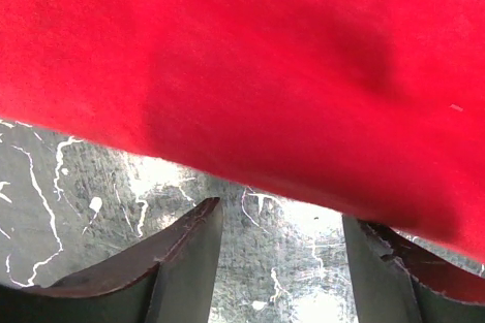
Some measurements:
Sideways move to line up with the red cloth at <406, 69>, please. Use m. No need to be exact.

right 0.04

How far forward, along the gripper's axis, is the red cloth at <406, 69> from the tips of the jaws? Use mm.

33

